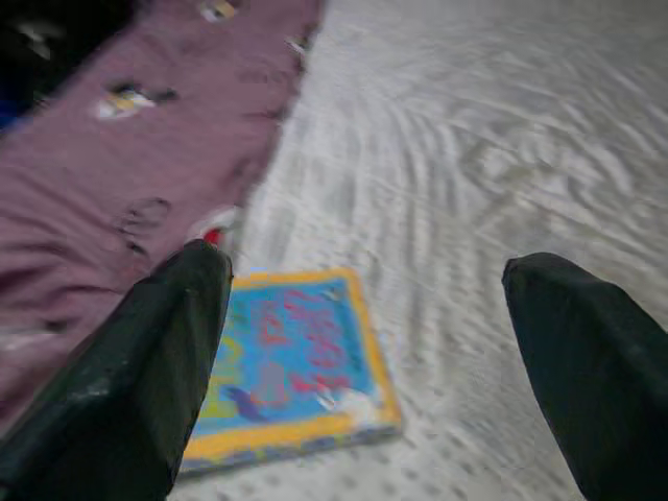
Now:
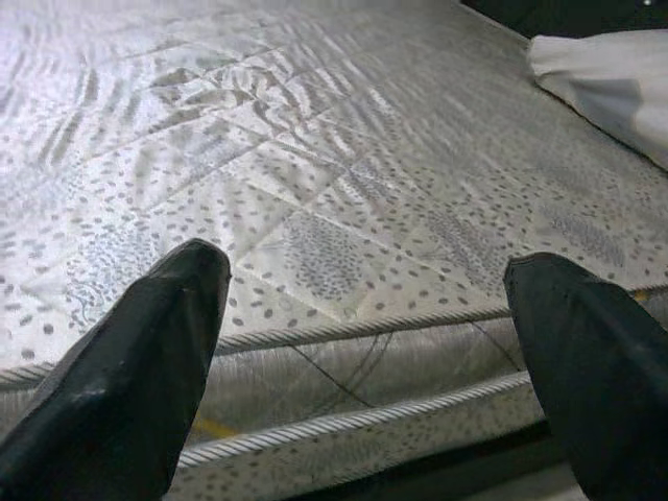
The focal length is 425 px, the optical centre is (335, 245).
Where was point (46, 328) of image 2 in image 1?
[463, 468]
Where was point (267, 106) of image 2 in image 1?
[582, 185]
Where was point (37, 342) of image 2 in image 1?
[462, 484]
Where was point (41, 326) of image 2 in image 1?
[459, 464]
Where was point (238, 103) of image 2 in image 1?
[549, 182]
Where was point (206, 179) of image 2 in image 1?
hidden
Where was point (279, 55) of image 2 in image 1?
[571, 108]
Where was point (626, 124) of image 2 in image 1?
out of view
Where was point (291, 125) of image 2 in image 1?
[617, 212]
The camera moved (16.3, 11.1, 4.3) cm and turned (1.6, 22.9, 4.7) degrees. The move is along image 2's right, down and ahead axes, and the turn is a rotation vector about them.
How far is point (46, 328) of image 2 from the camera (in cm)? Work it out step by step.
Match in image 1: (463, 468)
Lens distortion: small
Without the rotation = (463, 468) rotated by (-1.6, -22.9, -4.7) degrees = (308, 469)
Parallax in x = 308 - 46 = 262 px
Pixels from centre = 308 - 335 = -27 px
Depth = (focal length · move right - pixels from centre · move ahead) / parallax = (425 · 16.3 - (-27) · 4.3) / 262 = (6927.5 - (-116.1)) / 262 = 7043.6 / 262 = 26.9 cm
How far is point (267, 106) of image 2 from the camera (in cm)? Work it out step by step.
Match in image 1: (582, 185)
Lens distortion: small
Without the rotation = (582, 185) rotated by (-1.6, -22.9, -4.7) degrees = (385, 193)
Parallax in x = 385 - 267 = 118 px
Pixels from centre = 385 - 335 = 50 px
Depth = (focal length · move right - pixels from centre · move ahead) / parallax = (425 · 16.3 - 50 · 4.3) / 118 = (6927.5 - 215) / 118 = 6712.5 / 118 = 56.9 cm
